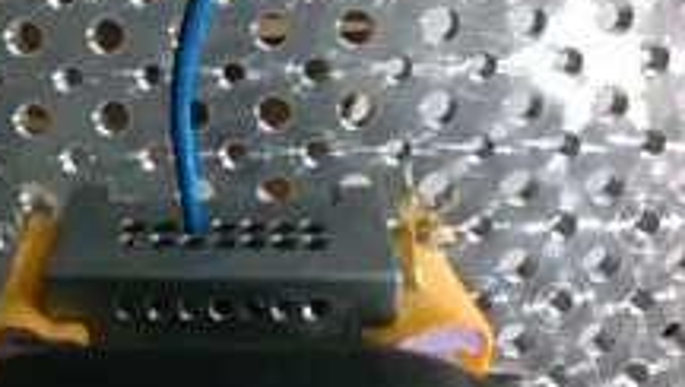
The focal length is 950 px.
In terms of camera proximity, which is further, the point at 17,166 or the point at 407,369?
the point at 17,166

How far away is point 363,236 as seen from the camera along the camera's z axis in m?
0.123

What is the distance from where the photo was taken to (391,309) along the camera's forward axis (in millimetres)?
117

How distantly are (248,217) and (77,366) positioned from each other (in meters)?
0.046

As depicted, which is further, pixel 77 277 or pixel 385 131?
pixel 385 131

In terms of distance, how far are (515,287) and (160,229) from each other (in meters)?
0.145

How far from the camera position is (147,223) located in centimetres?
12.3

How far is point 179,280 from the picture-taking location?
0.371 ft

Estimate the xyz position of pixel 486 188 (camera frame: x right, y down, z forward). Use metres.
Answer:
(0.035, -0.001, 0.243)

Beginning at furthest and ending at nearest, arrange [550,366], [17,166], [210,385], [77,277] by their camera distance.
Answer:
[550,366]
[17,166]
[77,277]
[210,385]

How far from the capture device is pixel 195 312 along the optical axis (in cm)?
11.5

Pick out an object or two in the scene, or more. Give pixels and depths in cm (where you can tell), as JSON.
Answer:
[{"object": "connector", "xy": [210, 261], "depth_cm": 11.6}, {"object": "blue cable", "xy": [191, 52]}]

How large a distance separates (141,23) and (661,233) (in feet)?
0.456

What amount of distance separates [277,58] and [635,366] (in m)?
0.122

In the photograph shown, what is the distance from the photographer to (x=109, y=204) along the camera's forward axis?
0.126 m

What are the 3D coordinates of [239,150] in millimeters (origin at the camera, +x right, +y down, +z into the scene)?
(-26, -11, 237)

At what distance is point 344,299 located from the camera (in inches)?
4.57

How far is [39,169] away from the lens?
232 millimetres
